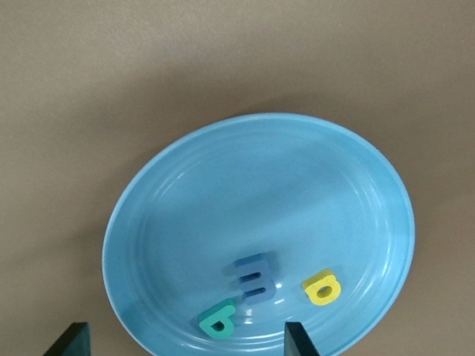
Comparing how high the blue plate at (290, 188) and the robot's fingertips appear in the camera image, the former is higher.
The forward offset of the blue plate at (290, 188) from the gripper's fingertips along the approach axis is 52 mm.
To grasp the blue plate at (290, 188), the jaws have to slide right.
